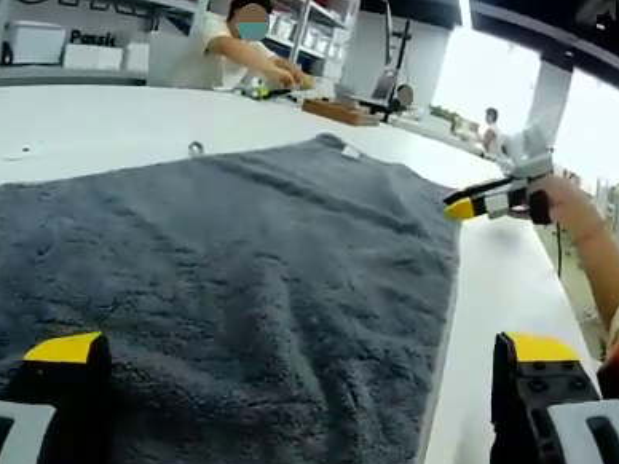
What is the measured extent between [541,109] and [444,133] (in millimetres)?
3048

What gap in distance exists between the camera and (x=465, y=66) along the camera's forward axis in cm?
496.9

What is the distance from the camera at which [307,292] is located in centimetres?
21.0

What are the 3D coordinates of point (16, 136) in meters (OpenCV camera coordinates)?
(-0.385, -0.111, 0.306)

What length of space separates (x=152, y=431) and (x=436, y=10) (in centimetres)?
641.3

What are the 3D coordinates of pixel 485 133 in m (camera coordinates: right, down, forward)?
(2.188, -1.152, 3.625)

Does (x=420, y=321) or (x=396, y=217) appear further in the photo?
(x=396, y=217)

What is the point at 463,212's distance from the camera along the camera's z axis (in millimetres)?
409

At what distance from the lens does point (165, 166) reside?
1.118 feet

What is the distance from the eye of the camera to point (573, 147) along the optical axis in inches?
168.76

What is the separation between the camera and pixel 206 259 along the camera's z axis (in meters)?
0.21

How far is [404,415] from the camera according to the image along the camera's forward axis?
5.45 inches

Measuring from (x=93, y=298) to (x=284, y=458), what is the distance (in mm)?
120

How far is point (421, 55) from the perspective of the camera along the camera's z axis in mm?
5256

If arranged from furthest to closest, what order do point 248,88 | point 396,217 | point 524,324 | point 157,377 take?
point 248,88
point 396,217
point 524,324
point 157,377

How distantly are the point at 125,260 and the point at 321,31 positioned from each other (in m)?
4.68

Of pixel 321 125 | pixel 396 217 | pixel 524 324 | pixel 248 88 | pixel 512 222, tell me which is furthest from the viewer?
pixel 248 88

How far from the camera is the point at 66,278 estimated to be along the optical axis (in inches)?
5.89

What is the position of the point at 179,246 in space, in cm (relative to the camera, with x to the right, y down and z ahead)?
(-8.7, 1.1, 21.6)

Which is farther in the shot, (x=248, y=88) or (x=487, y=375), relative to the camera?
(x=248, y=88)

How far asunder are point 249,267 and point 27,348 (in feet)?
0.48

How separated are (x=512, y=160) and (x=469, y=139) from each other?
3.33m

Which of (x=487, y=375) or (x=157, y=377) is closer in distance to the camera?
(x=157, y=377)
